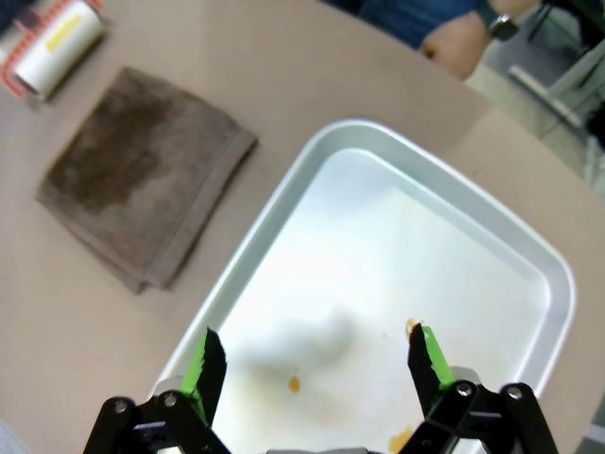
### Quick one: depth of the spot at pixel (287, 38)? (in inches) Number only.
10.7

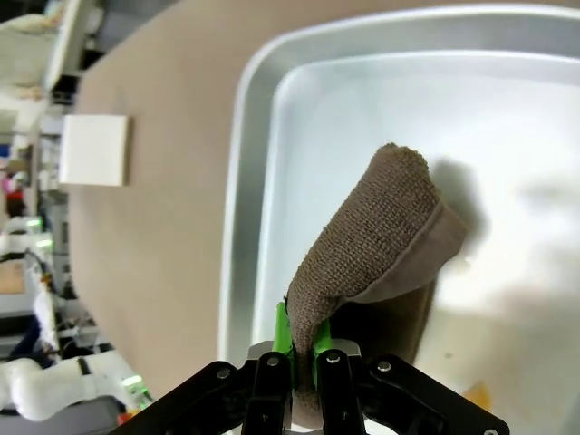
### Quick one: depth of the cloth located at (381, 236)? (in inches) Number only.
4.3

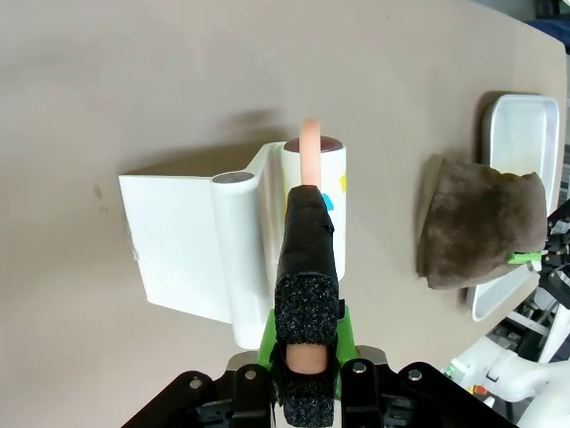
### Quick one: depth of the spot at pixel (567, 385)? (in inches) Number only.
22.8

